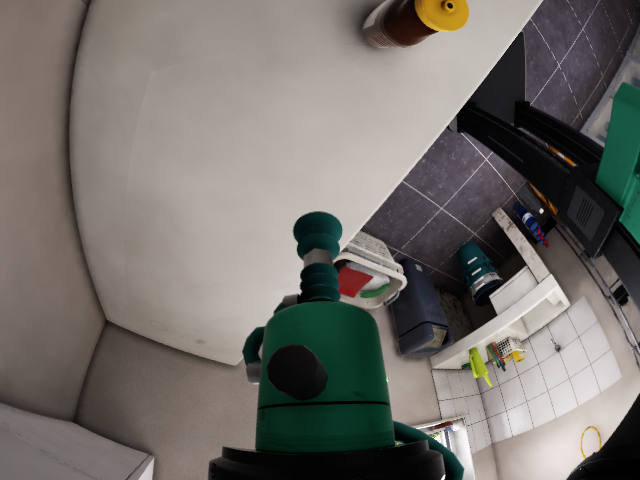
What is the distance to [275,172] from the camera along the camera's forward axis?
0.365m

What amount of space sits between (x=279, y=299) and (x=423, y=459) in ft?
1.887

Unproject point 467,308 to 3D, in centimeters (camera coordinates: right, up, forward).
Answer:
(149.0, -69.2, 214.8)

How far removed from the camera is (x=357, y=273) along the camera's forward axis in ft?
4.480

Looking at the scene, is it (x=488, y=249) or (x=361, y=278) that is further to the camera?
(x=488, y=249)

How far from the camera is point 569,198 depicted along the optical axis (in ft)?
1.244

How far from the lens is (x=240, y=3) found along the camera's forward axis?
0.195 m

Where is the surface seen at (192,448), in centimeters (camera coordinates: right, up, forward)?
(-47.2, -77.2, 60.5)

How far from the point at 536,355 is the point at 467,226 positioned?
125.1cm

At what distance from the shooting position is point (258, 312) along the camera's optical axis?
0.629 metres

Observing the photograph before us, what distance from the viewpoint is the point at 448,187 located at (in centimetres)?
141.2

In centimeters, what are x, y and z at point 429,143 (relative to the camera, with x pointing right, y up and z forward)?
(16.7, 14.7, 33.5)

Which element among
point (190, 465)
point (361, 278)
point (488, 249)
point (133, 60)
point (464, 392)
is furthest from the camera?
point (488, 249)

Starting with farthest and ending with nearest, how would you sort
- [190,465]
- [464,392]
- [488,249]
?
1. [488,249]
2. [464,392]
3. [190,465]

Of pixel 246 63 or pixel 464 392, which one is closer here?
pixel 246 63

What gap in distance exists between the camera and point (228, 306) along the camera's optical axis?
0.610m

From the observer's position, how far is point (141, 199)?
380mm

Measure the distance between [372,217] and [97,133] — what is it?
1.474 metres

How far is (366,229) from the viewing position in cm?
163.1

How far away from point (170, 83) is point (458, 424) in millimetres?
2230

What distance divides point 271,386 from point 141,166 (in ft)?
1.430

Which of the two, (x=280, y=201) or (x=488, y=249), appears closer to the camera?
(x=280, y=201)

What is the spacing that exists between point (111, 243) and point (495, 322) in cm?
187.5
